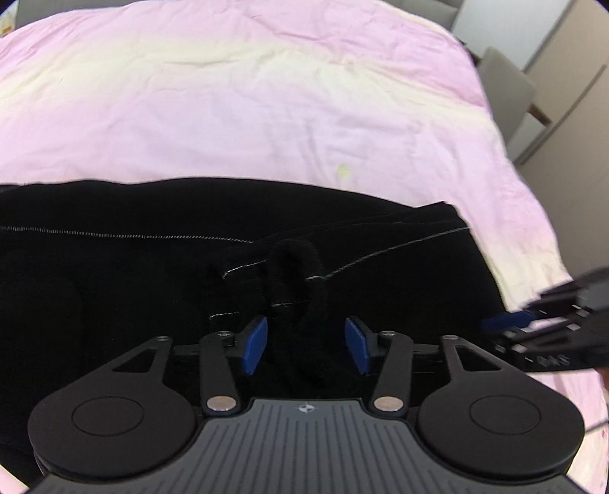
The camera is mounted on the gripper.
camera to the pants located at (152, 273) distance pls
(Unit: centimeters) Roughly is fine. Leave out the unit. 17
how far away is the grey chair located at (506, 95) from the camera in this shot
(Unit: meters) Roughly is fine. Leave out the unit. 0.79
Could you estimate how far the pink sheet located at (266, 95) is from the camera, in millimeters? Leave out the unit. 363
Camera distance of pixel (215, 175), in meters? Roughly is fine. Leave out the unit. 0.27
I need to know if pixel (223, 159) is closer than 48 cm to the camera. Yes.
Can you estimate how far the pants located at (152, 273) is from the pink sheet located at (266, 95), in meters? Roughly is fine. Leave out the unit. 0.32
